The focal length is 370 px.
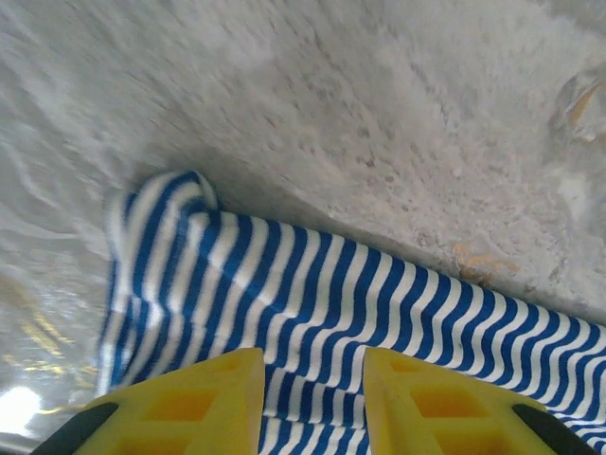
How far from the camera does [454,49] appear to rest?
0.10 meters

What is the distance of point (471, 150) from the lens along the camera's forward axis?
4.39 inches

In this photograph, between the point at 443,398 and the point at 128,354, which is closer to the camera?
the point at 443,398

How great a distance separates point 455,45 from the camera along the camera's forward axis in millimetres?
96

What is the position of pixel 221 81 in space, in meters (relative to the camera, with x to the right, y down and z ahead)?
(-0.024, -0.041, 0.103)

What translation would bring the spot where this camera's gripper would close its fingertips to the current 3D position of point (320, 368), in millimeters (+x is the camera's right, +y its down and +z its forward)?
(4, 18, 49)

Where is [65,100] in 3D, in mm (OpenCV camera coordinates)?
(-70, -37, 107)

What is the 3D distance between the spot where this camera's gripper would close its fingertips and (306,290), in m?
0.04

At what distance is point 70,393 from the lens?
18.5cm

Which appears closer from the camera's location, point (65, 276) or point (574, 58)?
point (574, 58)

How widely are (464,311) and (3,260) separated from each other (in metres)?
0.17

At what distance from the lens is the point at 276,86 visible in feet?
0.34

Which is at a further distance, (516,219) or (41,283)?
(41,283)

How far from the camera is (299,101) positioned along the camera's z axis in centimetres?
10.5

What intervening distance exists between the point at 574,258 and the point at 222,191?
0.413 ft

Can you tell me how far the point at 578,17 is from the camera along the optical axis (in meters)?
0.09

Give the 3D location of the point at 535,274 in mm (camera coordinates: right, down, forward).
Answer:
(84, 17, 136)

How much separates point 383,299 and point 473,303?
0.112ft

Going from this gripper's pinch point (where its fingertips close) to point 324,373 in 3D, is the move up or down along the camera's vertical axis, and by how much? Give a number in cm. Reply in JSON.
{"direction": "down", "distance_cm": 2.1}

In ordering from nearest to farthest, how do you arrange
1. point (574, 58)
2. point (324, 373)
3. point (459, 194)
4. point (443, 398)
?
point (443, 398) → point (574, 58) → point (459, 194) → point (324, 373)

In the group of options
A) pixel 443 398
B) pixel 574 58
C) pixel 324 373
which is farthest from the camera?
pixel 324 373

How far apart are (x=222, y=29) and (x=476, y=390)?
0.10m

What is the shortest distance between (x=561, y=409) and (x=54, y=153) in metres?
0.21

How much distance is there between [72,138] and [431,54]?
10.8cm

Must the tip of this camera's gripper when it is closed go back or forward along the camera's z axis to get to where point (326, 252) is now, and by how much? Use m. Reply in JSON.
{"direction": "forward", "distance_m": 0.033}

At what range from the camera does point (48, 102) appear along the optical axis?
10.7cm

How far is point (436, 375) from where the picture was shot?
73 millimetres
